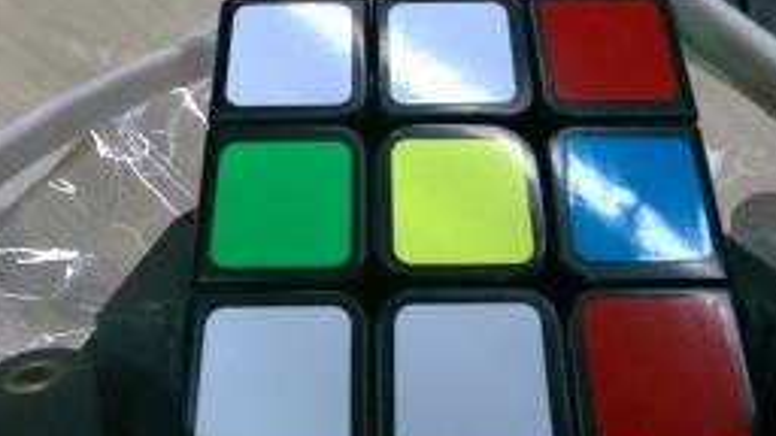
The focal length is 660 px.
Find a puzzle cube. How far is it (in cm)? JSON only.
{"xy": [456, 231], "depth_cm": 7.5}
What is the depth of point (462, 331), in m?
0.070
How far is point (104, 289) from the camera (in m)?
0.256
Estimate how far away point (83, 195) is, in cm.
26.6
